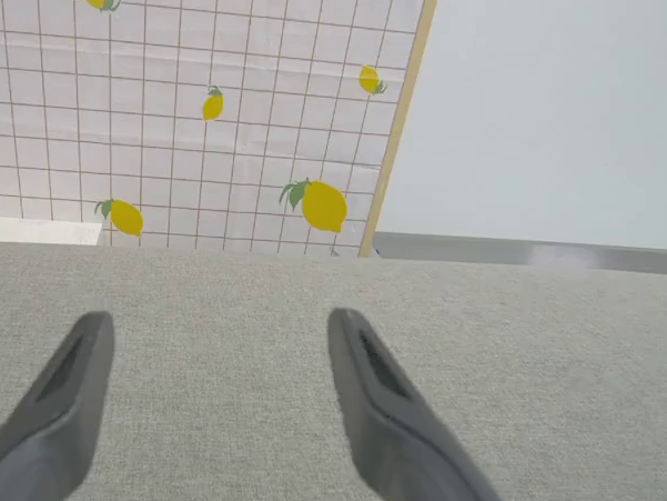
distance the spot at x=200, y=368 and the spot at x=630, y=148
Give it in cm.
Roughly 116.3 centimeters.
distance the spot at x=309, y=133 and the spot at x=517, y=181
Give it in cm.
Roughly 51.3 centimeters.
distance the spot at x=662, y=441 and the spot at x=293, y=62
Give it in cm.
Roughly 65.1 centimeters.
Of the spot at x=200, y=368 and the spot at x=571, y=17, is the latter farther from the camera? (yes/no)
Yes
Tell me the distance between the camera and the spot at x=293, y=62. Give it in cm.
Depth: 80.7 centimeters.
